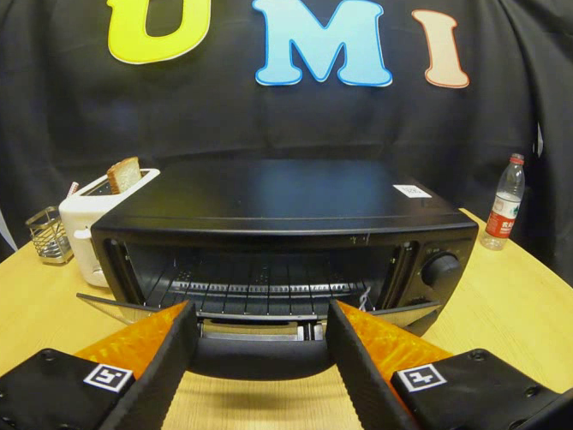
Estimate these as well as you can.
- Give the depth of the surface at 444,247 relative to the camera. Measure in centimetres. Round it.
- The camera is 21 centimetres from the surface at 444,247.
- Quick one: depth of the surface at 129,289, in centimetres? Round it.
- 22 centimetres or so.
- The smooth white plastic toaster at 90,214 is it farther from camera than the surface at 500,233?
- no
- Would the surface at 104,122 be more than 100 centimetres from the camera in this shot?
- no
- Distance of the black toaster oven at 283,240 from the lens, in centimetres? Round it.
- The camera is 19 centimetres from the black toaster oven at 283,240.
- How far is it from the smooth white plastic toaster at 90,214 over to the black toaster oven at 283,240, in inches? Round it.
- Straight line: 10 inches.
